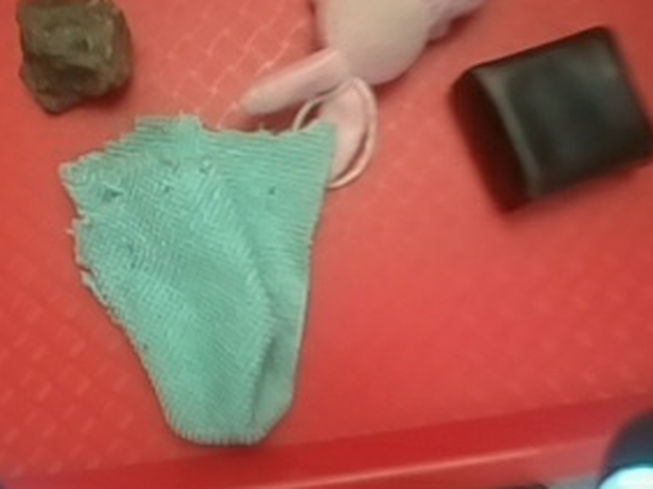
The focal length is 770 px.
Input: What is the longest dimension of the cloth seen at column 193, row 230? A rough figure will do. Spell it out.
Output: Three inches.
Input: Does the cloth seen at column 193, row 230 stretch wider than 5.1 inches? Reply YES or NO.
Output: NO.
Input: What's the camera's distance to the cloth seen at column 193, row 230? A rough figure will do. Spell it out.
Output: Eight inches.
